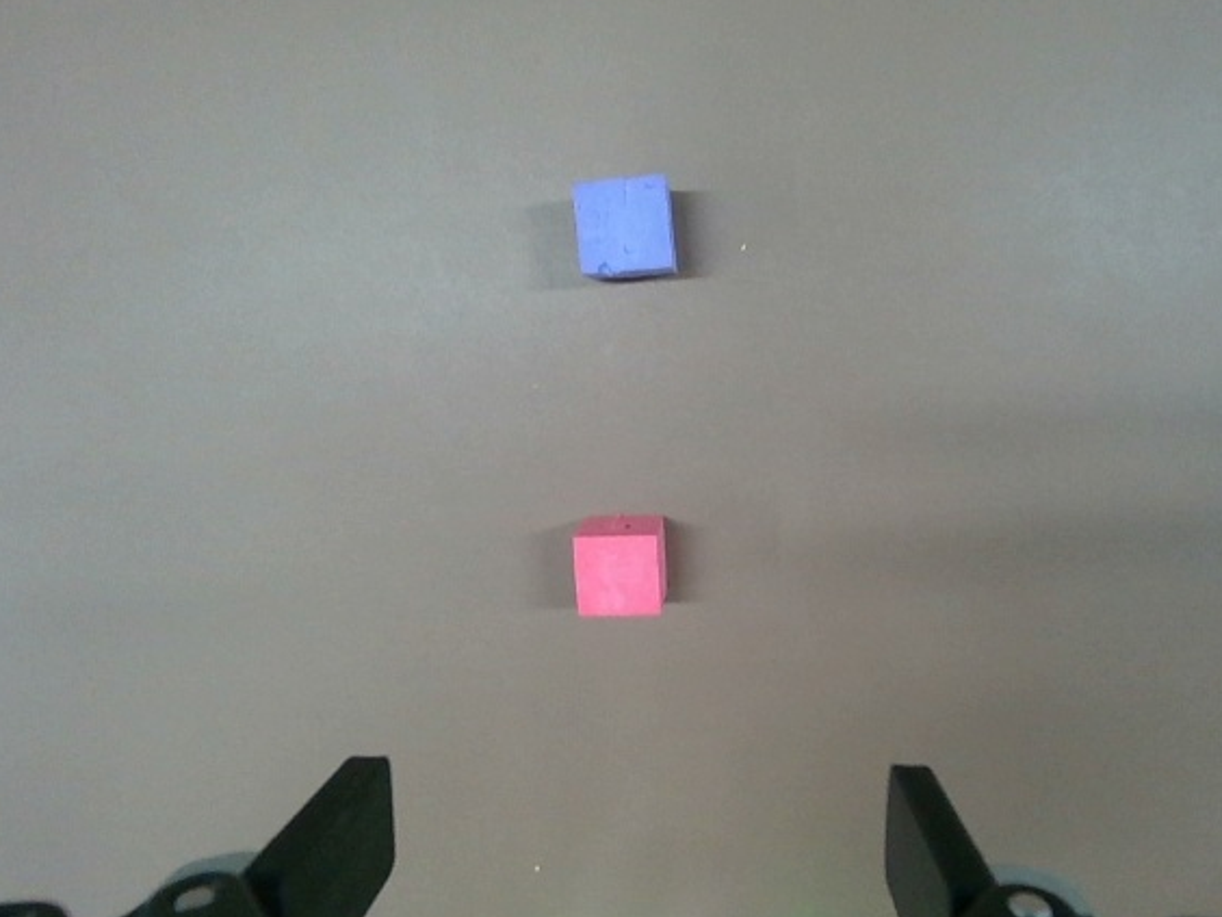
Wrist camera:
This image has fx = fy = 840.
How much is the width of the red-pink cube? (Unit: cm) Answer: 6.3 cm
